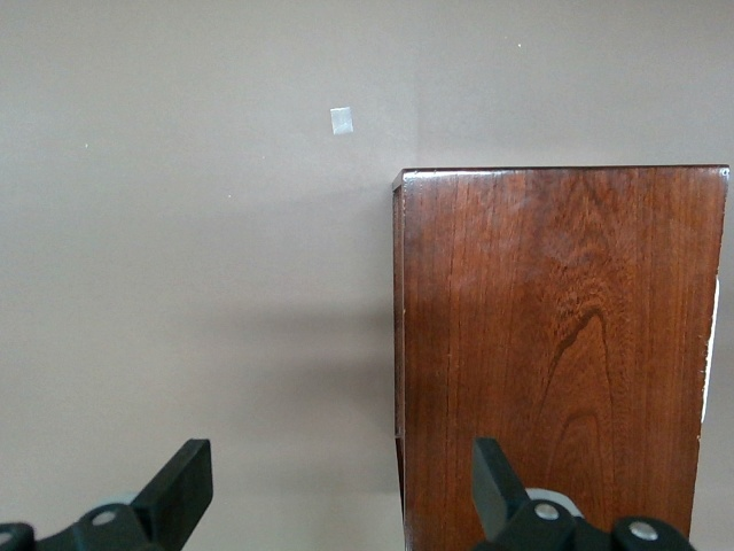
Operator: For this image, determine the depth of the surface at (685,150).
Robot: 544 millimetres
Operator: Between the surface at (501,242) and the surface at (312,80), which is at greater depth?
Robot: the surface at (312,80)
Operator: How far would I have to move to get from the surface at (685,150) to the surface at (501,242) in a straight line?
Robot: 366 millimetres
